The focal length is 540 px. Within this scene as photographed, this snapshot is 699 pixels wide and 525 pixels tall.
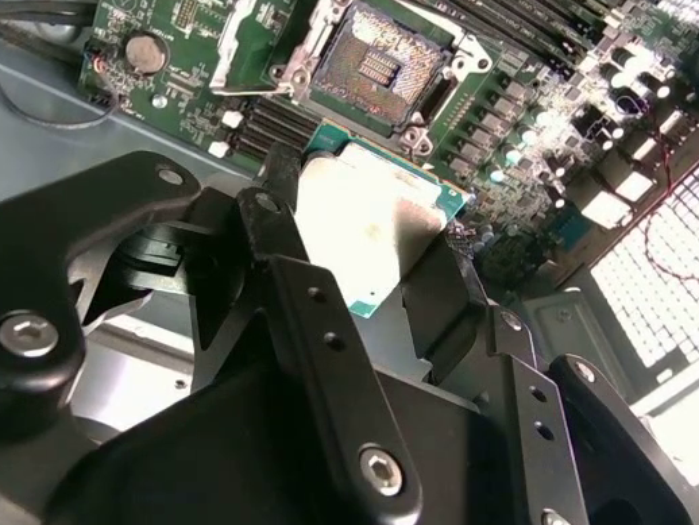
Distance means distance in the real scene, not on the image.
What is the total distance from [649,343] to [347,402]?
246 millimetres

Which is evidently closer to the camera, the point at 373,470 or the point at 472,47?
the point at 373,470

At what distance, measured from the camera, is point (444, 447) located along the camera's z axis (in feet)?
0.278

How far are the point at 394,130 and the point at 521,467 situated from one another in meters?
0.244

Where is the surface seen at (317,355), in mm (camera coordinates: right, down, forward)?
(-5, 13, 77)

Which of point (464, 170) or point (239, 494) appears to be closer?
point (239, 494)

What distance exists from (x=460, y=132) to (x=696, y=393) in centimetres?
17.1

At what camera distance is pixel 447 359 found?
0.412 ft

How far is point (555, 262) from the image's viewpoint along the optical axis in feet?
1.110

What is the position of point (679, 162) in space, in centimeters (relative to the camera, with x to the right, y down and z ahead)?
(17.7, -5.4, 29.1)

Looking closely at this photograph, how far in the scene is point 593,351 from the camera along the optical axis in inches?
11.12

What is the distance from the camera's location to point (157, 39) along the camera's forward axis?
27.0 cm

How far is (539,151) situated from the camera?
31.5cm

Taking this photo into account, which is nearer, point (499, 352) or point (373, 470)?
point (373, 470)

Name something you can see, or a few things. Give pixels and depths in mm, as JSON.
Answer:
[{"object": "cpu cover", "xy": [263, 37], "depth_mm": 272}]

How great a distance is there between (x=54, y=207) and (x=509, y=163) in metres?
0.280

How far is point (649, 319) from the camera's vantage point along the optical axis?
0.895ft

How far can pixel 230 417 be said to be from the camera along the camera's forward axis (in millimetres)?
71
